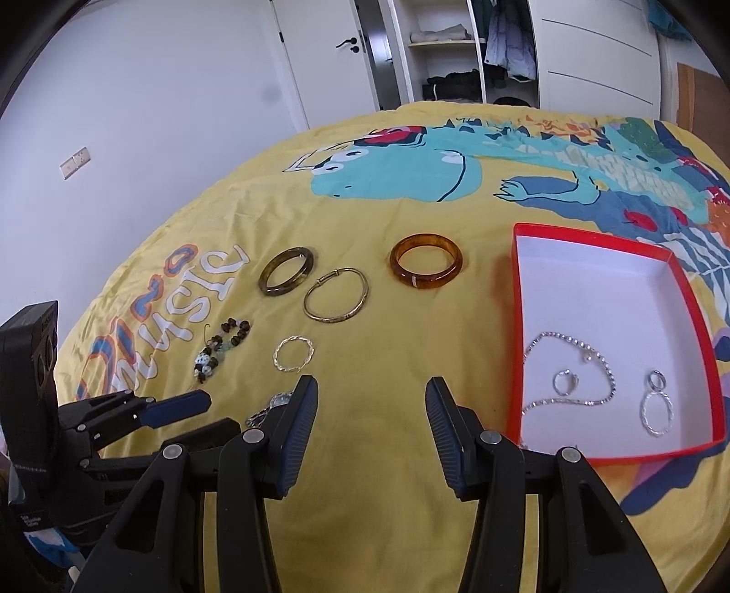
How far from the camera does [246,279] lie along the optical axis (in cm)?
33.3

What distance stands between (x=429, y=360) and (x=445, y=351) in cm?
1.4

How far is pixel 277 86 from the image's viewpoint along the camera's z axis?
5.324ft

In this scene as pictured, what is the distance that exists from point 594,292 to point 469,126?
575 mm

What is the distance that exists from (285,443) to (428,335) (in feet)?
0.557

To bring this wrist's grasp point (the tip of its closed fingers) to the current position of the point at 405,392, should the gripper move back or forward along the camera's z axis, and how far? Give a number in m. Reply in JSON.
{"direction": "forward", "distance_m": 0.068}

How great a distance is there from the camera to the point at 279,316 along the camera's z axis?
279mm

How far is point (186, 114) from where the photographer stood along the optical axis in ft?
3.550

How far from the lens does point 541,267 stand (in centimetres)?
23.7

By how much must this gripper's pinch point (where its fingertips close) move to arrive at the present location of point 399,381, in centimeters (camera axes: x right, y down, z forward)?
(2.0, 1.5, 7.5)

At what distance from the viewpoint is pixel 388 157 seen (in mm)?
509

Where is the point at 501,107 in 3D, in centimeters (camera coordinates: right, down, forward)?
(47.2, -73.8, 74.2)

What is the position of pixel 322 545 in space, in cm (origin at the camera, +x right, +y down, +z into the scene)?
(-3.1, 14.7, 12.9)

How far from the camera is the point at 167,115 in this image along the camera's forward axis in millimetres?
971

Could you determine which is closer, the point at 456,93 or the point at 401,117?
the point at 401,117

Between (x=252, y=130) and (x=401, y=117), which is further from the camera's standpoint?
(x=252, y=130)

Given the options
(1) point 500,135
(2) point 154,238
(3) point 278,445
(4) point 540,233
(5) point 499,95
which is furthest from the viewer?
(5) point 499,95

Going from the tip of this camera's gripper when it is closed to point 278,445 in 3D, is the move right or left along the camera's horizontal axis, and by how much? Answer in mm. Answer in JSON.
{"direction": "left", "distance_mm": 28}

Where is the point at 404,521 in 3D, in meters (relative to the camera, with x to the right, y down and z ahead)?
(0.020, 0.127, 0.136)

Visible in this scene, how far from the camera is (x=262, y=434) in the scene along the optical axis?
2.91 inches

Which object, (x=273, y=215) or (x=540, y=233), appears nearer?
(x=540, y=233)

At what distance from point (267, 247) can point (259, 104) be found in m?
1.985

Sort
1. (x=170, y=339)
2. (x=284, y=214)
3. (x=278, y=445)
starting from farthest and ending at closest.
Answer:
(x=284, y=214) → (x=170, y=339) → (x=278, y=445)

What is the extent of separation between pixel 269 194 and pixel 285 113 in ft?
6.453

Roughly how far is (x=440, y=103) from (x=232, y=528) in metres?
1.167

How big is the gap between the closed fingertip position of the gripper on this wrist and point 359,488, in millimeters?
82

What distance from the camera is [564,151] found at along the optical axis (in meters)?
0.430
